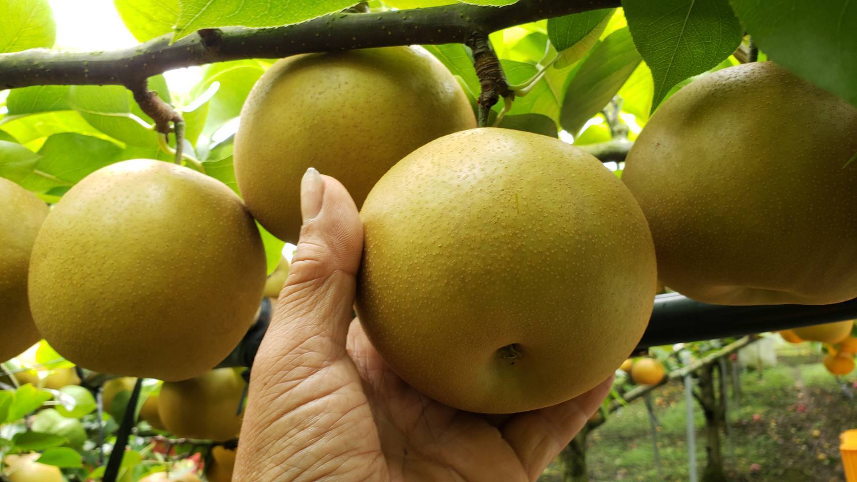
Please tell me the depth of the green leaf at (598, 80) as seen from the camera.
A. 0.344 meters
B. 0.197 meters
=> A
